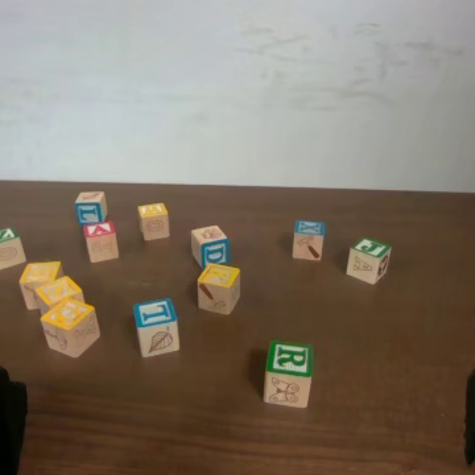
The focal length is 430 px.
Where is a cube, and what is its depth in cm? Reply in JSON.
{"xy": [155, 314], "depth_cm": 33.4}
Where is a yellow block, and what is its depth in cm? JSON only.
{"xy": [219, 276], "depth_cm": 37.9}
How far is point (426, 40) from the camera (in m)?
0.54
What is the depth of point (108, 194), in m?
0.62
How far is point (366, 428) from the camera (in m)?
0.28
